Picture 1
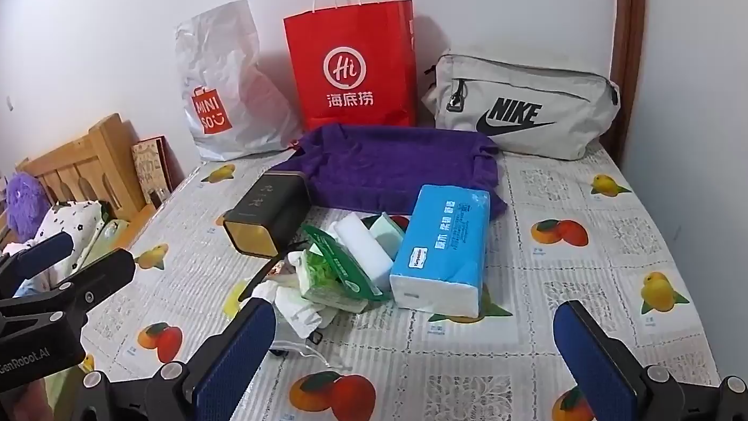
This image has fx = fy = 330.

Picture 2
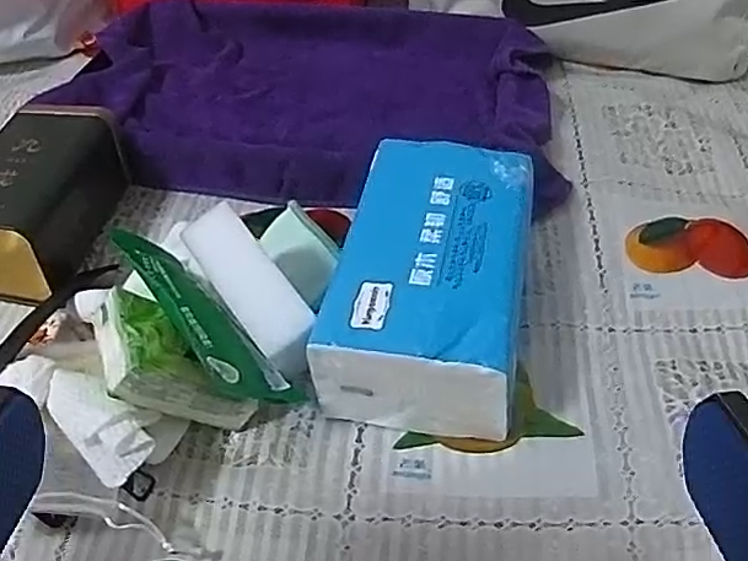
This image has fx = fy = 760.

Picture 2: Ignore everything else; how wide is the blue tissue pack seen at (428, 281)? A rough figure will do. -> Around 9 cm
